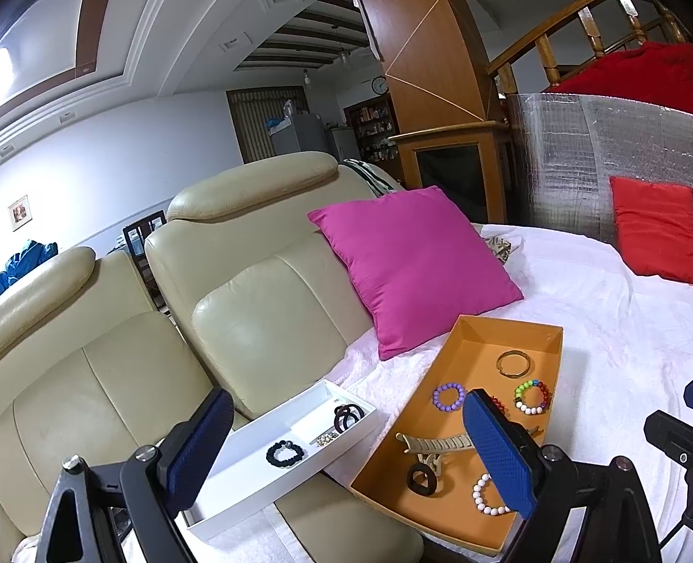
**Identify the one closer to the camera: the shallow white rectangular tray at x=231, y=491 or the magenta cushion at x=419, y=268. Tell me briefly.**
The shallow white rectangular tray, by the look of it.

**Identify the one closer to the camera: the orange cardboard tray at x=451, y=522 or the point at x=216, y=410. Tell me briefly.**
The point at x=216, y=410, by the look of it.

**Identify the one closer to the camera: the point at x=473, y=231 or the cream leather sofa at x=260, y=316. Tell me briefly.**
The cream leather sofa at x=260, y=316, by the look of it.

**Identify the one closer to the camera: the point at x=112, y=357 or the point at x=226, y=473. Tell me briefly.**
The point at x=226, y=473, by the look of it.

